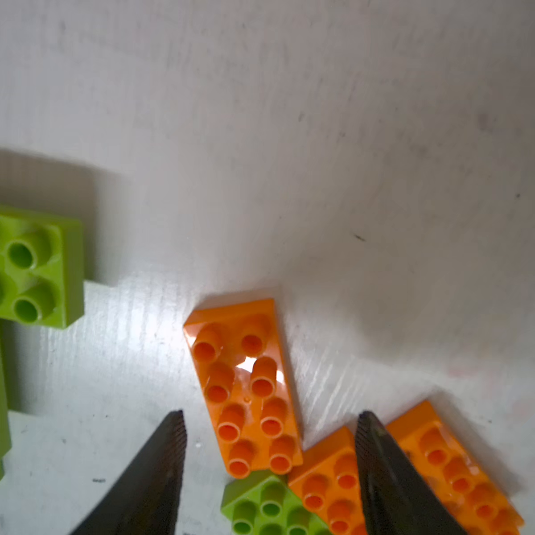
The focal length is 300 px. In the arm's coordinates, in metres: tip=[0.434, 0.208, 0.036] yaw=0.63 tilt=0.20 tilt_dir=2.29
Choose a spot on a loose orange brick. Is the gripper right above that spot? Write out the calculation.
Loose orange brick: pixel (244, 384)
Where the gripper would land: (268, 402)
Error right in the picture ≈ -0.009 m
Error up in the picture ≈ 0.005 m
Picture right, in the arm's axes = (cos(yaw), sin(yaw)) = (cos(0.63), sin(0.63)) = (0.808, 0.589)
Picture up, in the arm's axes = (-sin(yaw), cos(yaw)) = (-0.589, 0.808)
Move = error right × picture right + error up × picture up = -0.009 × (0.808, 0.589) + 0.005 × (-0.589, 0.808) = (-0.010, -0.001) m
Target = tip + move = (0.434, 0.208) + (-0.010, -0.001) = (0.424, 0.207) m
Distance to move = √((-0.010)² + (-0.001)²) = 0.010 m
Lined up (within 0.02 m)? 0.010 < 0.02, so yes
